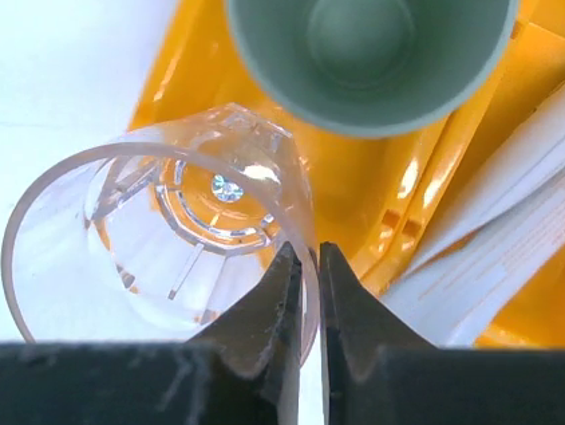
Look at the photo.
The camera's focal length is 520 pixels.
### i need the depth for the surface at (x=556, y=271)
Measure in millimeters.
Somewhere near 284 mm.

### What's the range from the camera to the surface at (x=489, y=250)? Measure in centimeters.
Depth: 24.0 cm.

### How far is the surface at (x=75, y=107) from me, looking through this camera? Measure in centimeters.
I'd say 30.2 cm.

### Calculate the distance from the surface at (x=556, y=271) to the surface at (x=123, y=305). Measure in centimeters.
approx 23.1 cm

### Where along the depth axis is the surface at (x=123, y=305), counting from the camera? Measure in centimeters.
Its depth is about 18.5 cm.

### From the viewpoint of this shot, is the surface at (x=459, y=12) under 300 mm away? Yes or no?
yes

